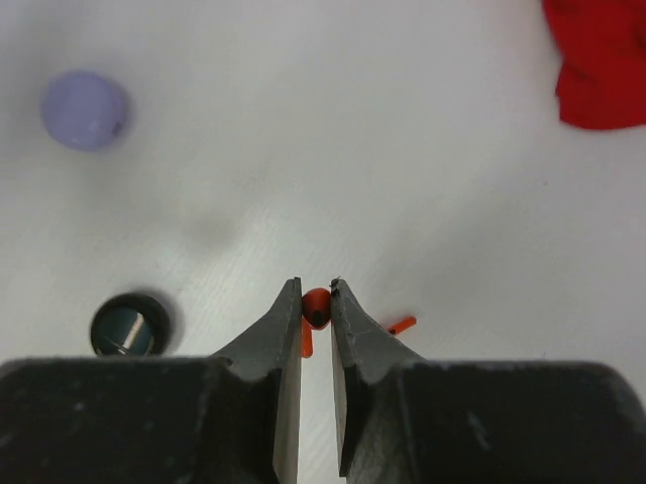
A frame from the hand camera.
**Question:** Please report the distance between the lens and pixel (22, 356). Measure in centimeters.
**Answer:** Roughly 25.7 centimeters from the viewpoint.

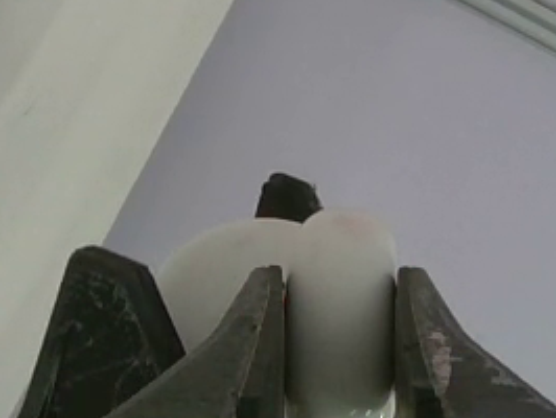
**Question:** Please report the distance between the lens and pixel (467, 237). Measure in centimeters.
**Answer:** Roughly 79.3 centimeters from the viewpoint.

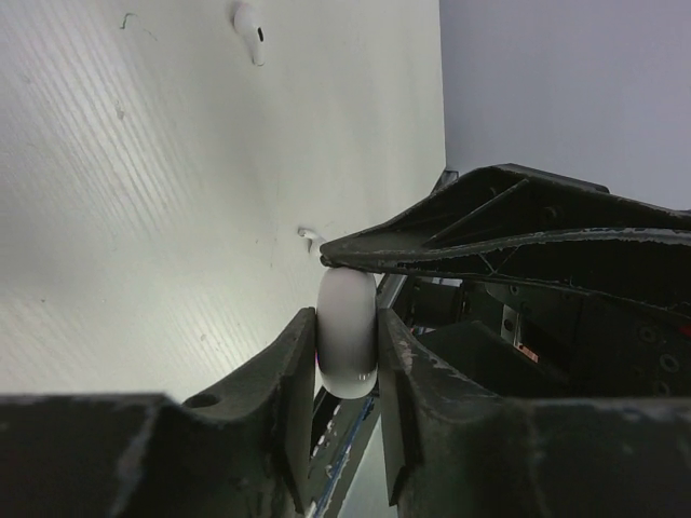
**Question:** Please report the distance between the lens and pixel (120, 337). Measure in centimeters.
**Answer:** Roughly 19.0 centimeters from the viewpoint.

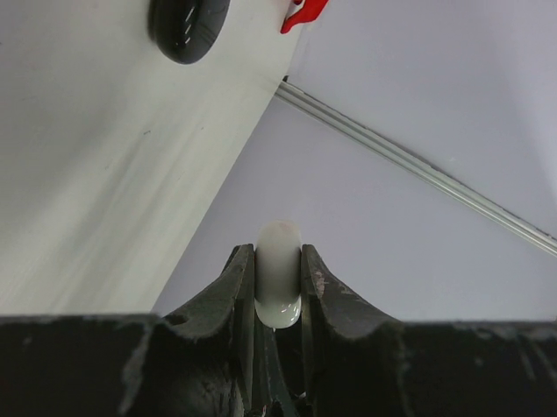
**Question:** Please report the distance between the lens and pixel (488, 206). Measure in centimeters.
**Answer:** Roughly 84.5 centimeters from the viewpoint.

